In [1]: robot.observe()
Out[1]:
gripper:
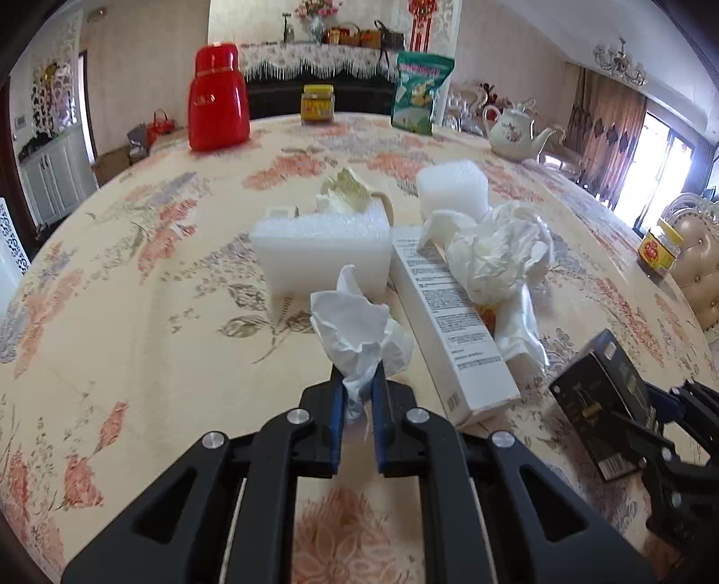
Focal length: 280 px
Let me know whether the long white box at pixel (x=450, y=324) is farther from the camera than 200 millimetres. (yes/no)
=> no
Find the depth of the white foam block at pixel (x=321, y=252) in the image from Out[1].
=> 167 millimetres
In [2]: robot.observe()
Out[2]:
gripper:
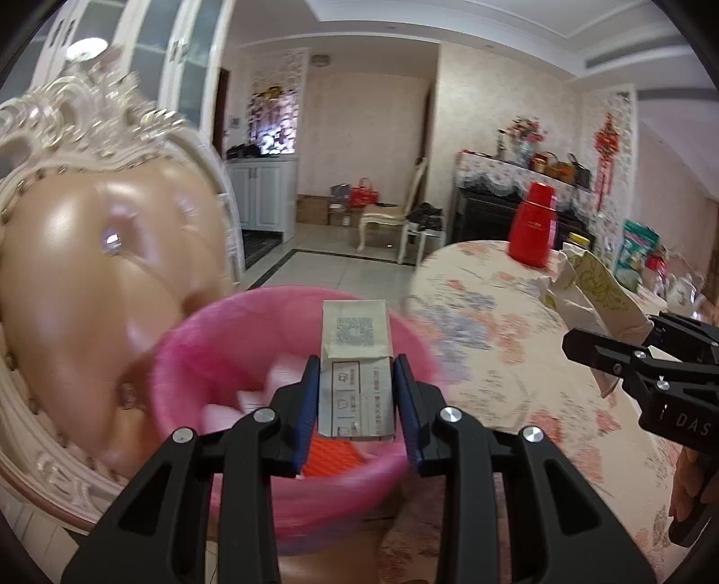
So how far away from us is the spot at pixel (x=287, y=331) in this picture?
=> 327 millimetres
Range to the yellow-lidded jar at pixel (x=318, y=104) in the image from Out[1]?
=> 569 millimetres
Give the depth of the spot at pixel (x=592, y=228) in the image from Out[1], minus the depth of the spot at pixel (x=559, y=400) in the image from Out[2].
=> 151 millimetres
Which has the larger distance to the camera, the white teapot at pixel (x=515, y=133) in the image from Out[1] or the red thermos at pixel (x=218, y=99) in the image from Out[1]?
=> the white teapot
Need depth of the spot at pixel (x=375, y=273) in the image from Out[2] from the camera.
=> 2567 millimetres
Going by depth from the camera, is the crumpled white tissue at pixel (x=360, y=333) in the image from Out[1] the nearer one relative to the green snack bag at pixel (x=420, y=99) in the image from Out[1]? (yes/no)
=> yes
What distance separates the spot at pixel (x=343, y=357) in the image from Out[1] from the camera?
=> 103 millimetres
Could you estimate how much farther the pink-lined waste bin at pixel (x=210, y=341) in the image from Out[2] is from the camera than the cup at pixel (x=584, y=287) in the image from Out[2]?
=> 128 millimetres
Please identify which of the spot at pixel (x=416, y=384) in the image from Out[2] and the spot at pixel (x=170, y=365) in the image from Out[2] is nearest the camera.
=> the spot at pixel (x=416, y=384) in the image from Out[2]
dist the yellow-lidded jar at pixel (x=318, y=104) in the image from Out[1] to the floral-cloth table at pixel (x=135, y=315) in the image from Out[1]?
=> 643 millimetres
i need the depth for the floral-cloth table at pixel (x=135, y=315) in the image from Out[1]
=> 161 millimetres
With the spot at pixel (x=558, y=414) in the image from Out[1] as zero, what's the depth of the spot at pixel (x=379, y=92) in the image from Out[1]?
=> 1848 millimetres
